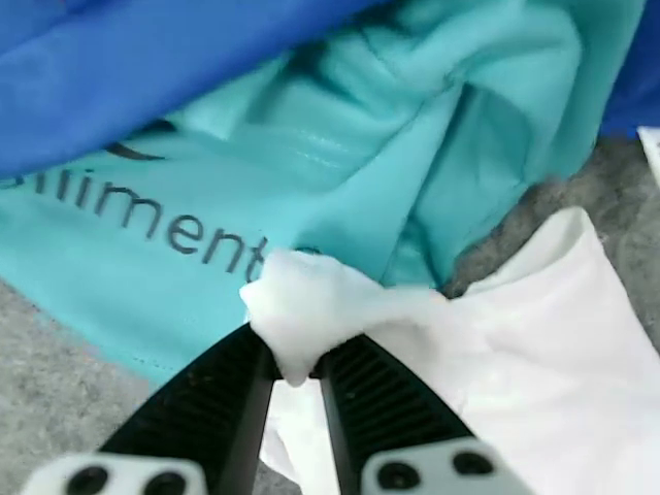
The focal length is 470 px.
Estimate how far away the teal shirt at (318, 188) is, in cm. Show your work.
Real size ≈ 17.2 cm
Opposite edges: (51, 313), (628, 44)
Size in pixels = √((628 - 51)² + (313 - 44)²) = 637 px
Distance from the camera = focal length · real size / size in pixels = 470 · 17.2 / 637 = 12.7 cm
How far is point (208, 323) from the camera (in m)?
0.164
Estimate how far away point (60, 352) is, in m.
0.167
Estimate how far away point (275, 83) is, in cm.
10.4
